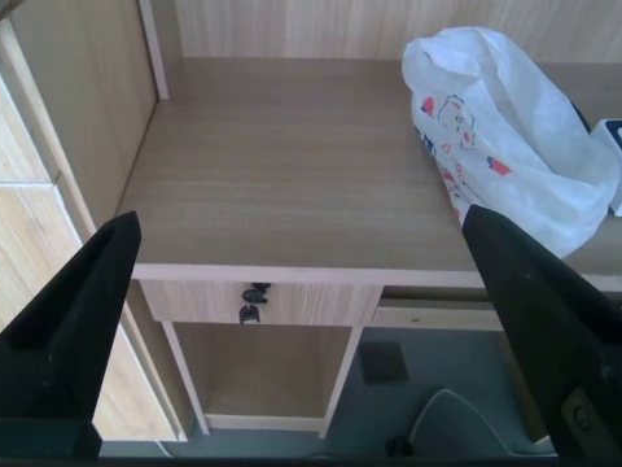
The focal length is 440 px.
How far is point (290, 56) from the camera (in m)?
0.709
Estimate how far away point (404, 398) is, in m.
1.029
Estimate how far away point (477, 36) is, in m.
0.569
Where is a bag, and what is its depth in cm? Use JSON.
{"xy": [524, 164], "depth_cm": 40.4}
